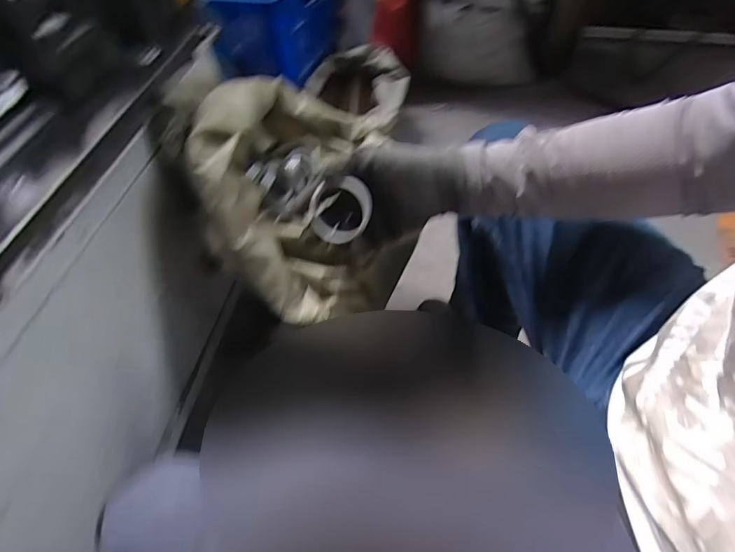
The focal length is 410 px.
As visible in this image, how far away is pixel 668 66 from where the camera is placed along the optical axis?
1.354 m

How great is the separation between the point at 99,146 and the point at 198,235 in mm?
234

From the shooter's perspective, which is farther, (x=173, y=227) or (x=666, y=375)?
(x=173, y=227)

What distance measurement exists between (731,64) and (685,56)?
128mm

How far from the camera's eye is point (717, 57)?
1.292 meters

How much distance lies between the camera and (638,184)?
14.56 inches

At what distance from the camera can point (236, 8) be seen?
1111mm

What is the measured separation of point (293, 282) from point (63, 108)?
363mm

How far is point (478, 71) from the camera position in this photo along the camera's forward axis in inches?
58.32

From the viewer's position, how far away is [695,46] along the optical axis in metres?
1.305

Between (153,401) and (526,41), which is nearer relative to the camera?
(153,401)

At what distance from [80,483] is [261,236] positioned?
19.00 inches

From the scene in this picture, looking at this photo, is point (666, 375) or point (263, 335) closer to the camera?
point (666, 375)

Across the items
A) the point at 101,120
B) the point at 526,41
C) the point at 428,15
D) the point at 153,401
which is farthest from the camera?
the point at 526,41

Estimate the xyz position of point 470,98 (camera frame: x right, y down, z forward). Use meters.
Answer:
(0.389, -0.673, 1.564)

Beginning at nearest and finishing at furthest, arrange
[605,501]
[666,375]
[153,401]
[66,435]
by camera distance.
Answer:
[666,375], [605,501], [66,435], [153,401]

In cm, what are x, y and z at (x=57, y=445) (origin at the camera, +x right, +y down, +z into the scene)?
(-47.6, 26.0, 63.4)

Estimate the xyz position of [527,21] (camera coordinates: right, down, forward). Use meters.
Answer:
(0.527, -0.838, 1.359)

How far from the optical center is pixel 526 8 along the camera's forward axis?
1.321 metres

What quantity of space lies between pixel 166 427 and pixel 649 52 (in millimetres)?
1737

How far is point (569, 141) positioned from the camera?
0.393 meters

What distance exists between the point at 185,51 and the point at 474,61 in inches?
43.53

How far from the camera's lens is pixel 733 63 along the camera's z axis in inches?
50.30
